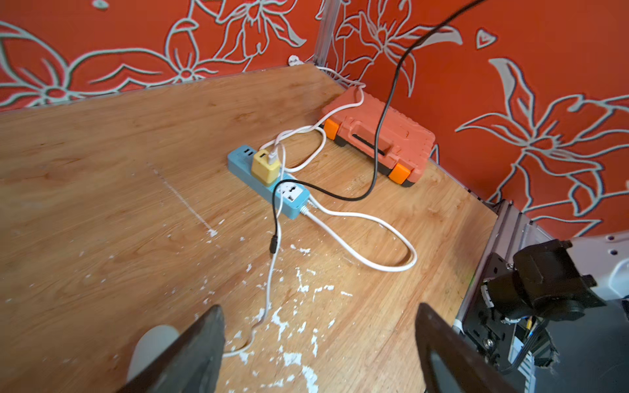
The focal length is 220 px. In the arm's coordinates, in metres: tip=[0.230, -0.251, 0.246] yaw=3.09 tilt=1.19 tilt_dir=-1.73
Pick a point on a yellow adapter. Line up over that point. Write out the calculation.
Yellow adapter: at (265, 171)
Going straight down, the gripper lands at: (269, 363)
Gap right in the image ≈ -0.044 m
Gap up in the image ≈ 0.224 m
Image right, in the arm's axes = (cos(yaw), sin(yaw)) = (cos(3.09), sin(3.09)) = (-0.999, 0.052)
Image up, in the arm's axes = (-sin(yaw), cos(yaw)) = (-0.052, -0.999)
Move = gap right × image right + gap up × image up = -0.044 × (-0.999, 0.052) + 0.224 × (-0.052, -0.999) = (0.032, -0.226) m
Target = tip + move = (0.230, -0.251) + (0.032, -0.226) = (0.262, -0.477) m
Length of the move = √(0.032² + (-0.226)²) = 0.228 m
Lined up to begin with (within 0.02 m)? 0.228 ≥ 0.02, so no
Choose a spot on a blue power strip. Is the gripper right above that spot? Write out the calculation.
Blue power strip: at (295, 194)
Going straight down, the gripper lands at: (269, 363)
Gap right in the image ≈ 0.012 m
Gap up in the image ≈ 0.220 m
Image right, in the arm's axes = (cos(yaw), sin(yaw)) = (cos(3.09), sin(3.09)) = (-0.999, 0.052)
Image up, in the arm's axes = (-sin(yaw), cos(yaw)) = (-0.052, -0.999)
Move = gap right × image right + gap up × image up = 0.012 × (-0.999, 0.052) + 0.220 × (-0.052, -0.999) = (-0.023, -0.219) m
Target = tip + move = (0.230, -0.251) + (-0.023, -0.219) = (0.207, -0.470) m
Length of the move = √((-0.023)² + (-0.219)²) = 0.220 m
Lined up (within 0.02 m)? 0.220 ≥ 0.02, so no
